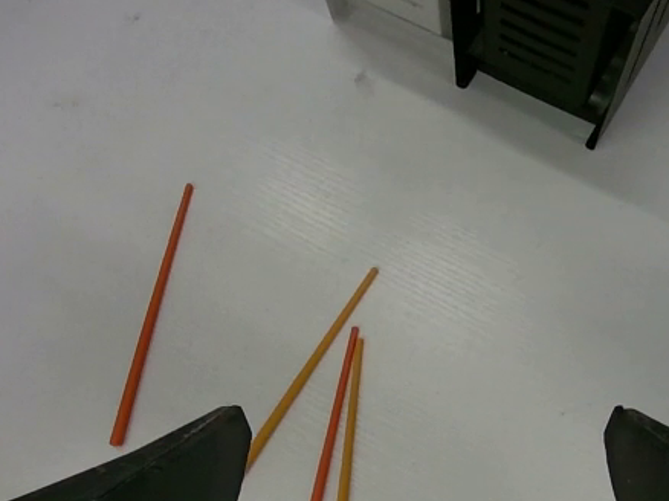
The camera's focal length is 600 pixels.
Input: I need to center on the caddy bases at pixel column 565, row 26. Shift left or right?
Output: right
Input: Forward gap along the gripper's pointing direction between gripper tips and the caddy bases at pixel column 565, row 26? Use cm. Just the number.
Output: 25.7
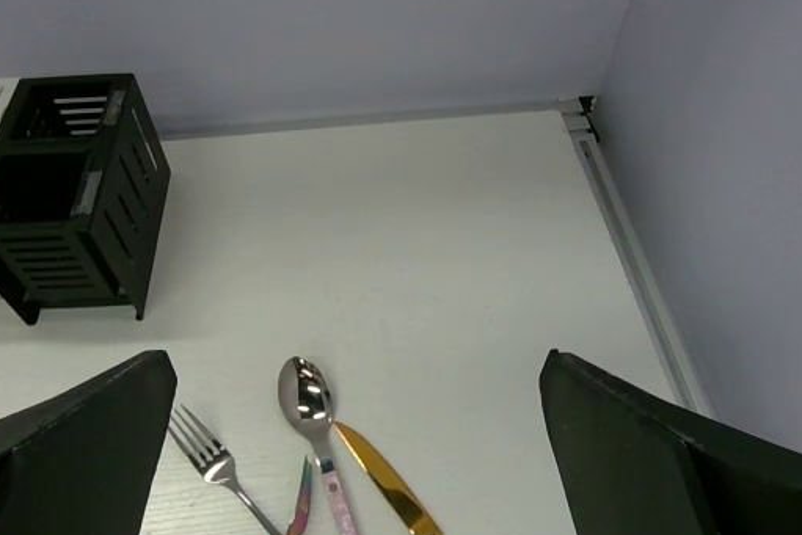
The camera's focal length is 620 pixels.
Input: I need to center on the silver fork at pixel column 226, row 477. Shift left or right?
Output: left
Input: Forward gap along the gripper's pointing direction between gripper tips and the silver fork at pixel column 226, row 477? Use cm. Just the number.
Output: 11.2
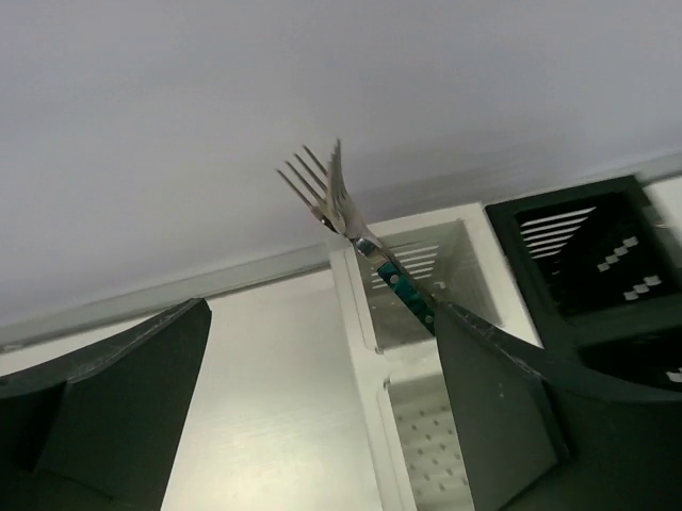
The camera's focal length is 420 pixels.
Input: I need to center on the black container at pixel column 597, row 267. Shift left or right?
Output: right
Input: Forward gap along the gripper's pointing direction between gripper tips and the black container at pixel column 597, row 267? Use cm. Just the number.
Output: 10.1
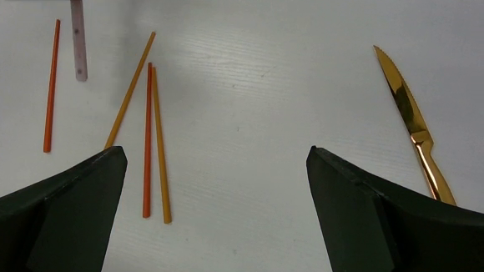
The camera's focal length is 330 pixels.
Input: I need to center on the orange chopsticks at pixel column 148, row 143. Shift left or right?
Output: left
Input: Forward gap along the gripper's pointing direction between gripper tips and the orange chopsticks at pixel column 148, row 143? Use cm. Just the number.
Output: 14.5
